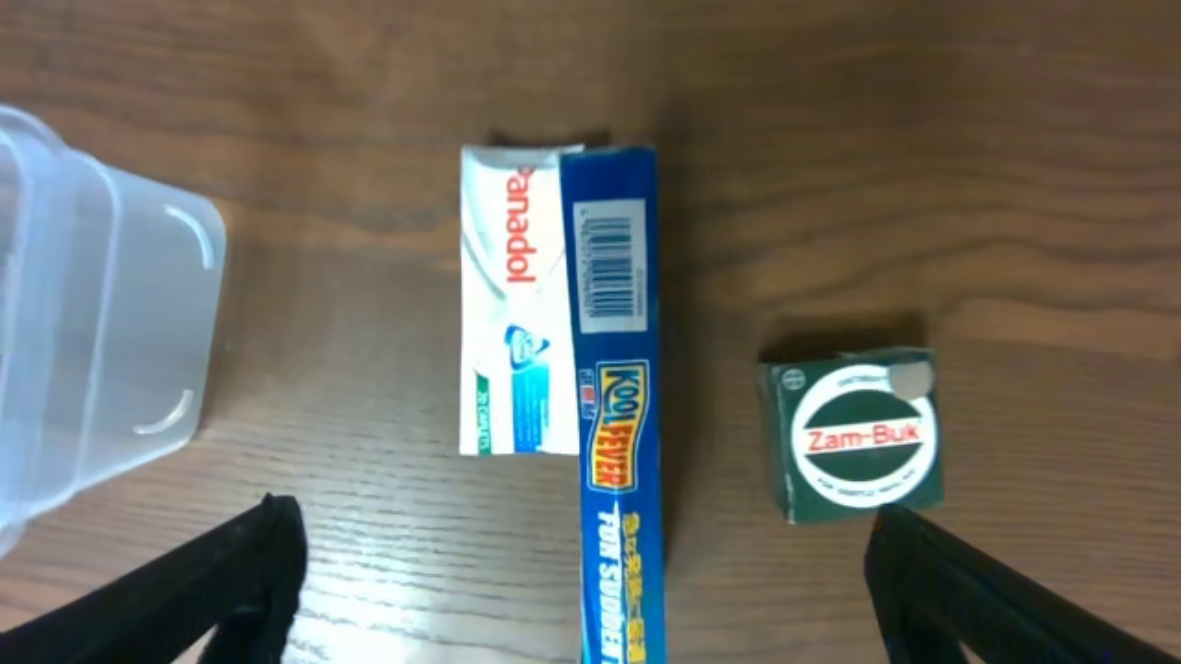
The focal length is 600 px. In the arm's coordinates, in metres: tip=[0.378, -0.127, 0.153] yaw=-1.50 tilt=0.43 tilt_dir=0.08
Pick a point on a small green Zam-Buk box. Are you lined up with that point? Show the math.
Small green Zam-Buk box: pixel (855, 438)
Where the gripper would land: (586, 463)
Error right in the image ≈ 0.103 m
Error up in the image ≈ -0.006 m (measured in the arm's xy plane; from this camera angle, the point appears above the landing spot)
Image right, in the arm's axes = (cos(yaw), sin(yaw)) = (cos(-1.50), sin(-1.50)) = (0.071, -0.997)
Image up, in the arm's axes = (-sin(yaw), cos(yaw)) = (0.997, 0.071)
Move = error right × image right + error up × image up = 0.103 × (0.071, -0.997) + (-0.006) × (0.997, 0.071) = (0.001, -0.103) m
New position = tip + move = (0.378, -0.127) + (0.001, -0.103) = (0.379, -0.230) m
Length of the move = √(0.001² + (-0.103)²) = 0.103 m
Lined up (within 0.02 m)? 0.103 ≥ 0.02, so no
